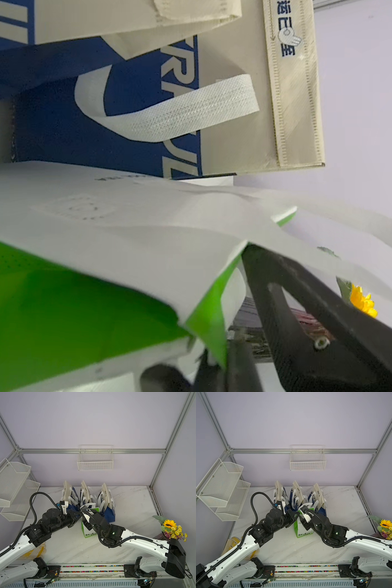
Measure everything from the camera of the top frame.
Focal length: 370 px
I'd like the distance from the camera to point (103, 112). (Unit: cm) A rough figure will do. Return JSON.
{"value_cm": 28}
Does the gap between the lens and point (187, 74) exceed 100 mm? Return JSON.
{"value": true}
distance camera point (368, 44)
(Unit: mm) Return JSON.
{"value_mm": 705}
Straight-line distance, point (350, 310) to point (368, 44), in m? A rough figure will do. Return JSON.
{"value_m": 0.72}
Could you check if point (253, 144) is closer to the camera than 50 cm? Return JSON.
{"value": true}
